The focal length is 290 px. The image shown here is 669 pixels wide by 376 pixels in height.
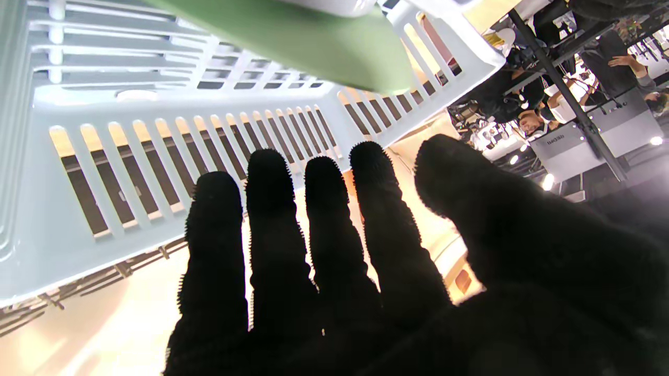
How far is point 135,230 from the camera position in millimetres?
261

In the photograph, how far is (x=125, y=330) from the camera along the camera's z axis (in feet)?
1.282

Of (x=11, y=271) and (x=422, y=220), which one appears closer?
(x=11, y=271)

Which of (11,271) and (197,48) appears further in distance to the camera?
(197,48)

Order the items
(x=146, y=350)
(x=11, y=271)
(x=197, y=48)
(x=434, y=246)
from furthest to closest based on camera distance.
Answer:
1. (x=434, y=246)
2. (x=146, y=350)
3. (x=197, y=48)
4. (x=11, y=271)

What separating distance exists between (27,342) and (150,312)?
128 millimetres

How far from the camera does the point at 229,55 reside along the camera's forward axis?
30.7 centimetres

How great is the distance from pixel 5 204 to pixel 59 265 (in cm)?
8.5

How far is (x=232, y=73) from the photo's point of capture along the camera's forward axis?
0.333 meters

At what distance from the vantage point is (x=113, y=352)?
0.375 metres

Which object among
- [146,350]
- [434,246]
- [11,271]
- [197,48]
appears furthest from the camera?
[434,246]

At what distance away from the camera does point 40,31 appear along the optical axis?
0.607 feet

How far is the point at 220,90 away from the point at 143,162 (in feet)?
0.409

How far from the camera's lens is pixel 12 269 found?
0.640ft

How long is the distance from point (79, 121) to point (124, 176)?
0.061m

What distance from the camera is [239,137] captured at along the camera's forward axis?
39.0 cm

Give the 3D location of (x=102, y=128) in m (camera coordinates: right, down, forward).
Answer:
(-0.224, -0.055, 0.270)

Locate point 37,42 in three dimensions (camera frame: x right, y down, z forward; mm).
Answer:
(-202, -97, 188)

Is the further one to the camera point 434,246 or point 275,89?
point 434,246

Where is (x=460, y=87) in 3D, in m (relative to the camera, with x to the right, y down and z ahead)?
(0.155, -0.123, 0.356)

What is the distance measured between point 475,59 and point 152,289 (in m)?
0.546

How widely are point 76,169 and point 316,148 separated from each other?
29.5 cm

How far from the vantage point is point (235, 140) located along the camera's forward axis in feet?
1.257
